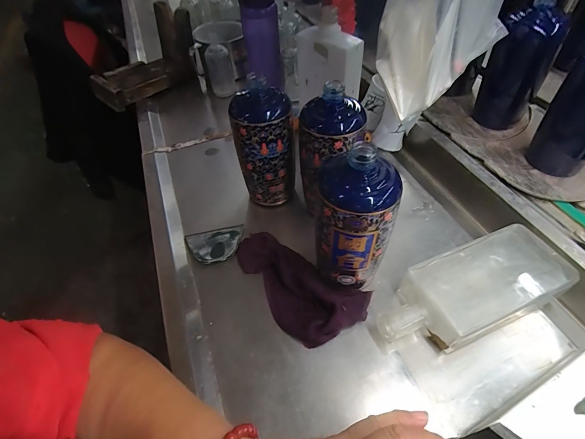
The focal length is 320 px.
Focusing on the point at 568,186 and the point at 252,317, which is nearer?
the point at 252,317

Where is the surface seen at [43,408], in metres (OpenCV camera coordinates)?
(-0.181, 0.137, 0.232)

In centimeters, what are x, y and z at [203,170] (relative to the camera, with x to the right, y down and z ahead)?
(-16.5, -9.1, 59.6)

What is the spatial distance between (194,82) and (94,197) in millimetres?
869

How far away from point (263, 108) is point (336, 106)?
9.1 centimetres

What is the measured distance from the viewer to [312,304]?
382 mm

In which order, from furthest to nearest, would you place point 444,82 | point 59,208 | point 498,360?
point 59,208 → point 444,82 → point 498,360

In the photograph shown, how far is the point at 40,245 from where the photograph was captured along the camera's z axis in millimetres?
1476

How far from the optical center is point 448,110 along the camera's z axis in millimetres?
555

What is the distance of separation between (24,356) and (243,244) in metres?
0.26

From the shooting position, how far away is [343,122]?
0.37 meters

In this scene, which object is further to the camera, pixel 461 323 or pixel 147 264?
pixel 147 264

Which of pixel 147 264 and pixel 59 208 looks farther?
pixel 59 208

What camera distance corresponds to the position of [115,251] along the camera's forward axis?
52.28 inches

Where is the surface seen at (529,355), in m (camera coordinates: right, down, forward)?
(0.255, 0.147, 0.344)

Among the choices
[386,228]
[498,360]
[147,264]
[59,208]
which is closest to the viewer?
[386,228]

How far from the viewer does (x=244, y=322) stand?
0.38 meters

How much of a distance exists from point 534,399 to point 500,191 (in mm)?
268

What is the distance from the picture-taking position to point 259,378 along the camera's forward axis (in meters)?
0.34

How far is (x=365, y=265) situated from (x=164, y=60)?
2.462 feet

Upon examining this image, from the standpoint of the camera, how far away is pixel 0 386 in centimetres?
20.1

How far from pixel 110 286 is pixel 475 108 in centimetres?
123.6

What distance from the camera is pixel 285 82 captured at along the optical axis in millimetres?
706
